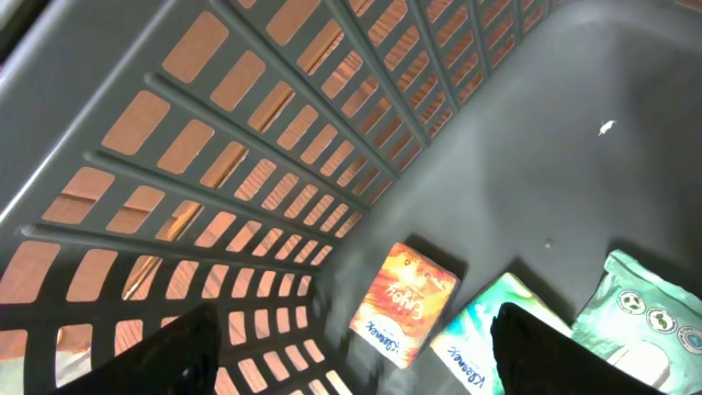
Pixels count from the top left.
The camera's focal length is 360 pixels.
The green pouch @ (x=647, y=318) is not as close as the teal packet @ (x=482, y=328) to which side edge of the photo, right or left?
Answer:
Left.
If the two vertical halves of the frame changed places, would the green pouch @ (x=647, y=318) be found to the right of the centre line?
Answer:
No.
